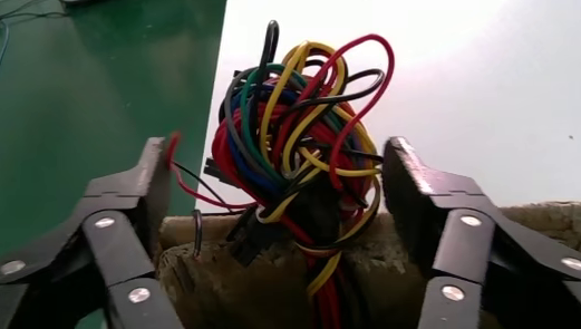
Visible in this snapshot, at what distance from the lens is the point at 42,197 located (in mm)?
1503

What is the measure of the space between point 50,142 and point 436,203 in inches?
70.18

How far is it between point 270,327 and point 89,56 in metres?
2.008

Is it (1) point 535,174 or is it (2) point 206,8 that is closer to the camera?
(1) point 535,174

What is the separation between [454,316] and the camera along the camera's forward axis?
86 millimetres

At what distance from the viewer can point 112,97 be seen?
1777 millimetres

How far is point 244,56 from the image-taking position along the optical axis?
2.230 feet

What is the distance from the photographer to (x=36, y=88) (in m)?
1.876

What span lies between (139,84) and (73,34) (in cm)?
58.4

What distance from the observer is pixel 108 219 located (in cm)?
10.9

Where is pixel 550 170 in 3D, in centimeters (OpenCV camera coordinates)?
(26.0, 0.5, 51.6)

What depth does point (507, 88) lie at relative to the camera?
1.969 feet

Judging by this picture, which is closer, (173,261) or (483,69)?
(173,261)

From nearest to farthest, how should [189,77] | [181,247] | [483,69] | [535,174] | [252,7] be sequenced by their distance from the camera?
[181,247] → [535,174] → [483,69] → [252,7] → [189,77]

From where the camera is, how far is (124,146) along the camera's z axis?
5.284 ft

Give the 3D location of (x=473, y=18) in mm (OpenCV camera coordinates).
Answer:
(254, -205, 697)

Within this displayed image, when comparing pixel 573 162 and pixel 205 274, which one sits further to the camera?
pixel 573 162

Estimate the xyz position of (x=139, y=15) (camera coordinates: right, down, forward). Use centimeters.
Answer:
(-68.7, -68.2, 213.3)

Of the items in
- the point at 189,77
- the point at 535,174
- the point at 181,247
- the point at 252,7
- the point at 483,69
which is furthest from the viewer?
the point at 189,77

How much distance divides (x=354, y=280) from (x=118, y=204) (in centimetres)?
10.5

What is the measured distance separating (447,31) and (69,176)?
4.263ft

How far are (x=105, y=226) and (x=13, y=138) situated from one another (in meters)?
1.868

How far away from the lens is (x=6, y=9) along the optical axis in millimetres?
2338
